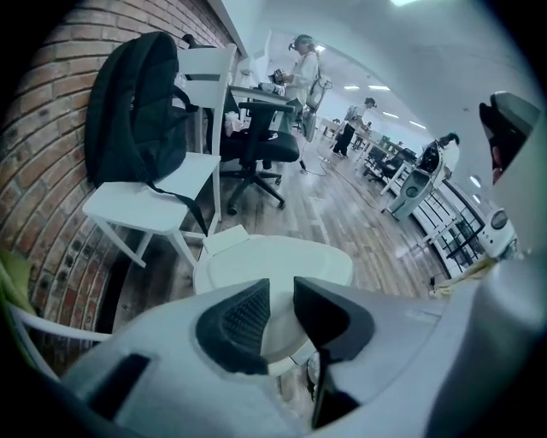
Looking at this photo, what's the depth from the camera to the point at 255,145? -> Approx. 58 centimetres
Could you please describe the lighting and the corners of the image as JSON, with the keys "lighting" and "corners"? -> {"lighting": "bright, with a cool tint", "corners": "dark"}
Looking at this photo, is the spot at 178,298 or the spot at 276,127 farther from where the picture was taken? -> The spot at 276,127
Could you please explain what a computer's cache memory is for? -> Cache memory keeps frequently used data close to the processor so that it can be reached more quickly.
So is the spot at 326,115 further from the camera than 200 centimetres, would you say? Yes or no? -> Yes
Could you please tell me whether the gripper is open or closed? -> The gripper is open, with a gap between its two dark fingers.
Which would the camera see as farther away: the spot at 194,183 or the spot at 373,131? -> The spot at 373,131
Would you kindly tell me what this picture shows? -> It shows a wide-angle view of an indoor room with a wood-look floor and a brick wall, where a dark backpack rests on a white chair and several people are among tables and equipment in the background.
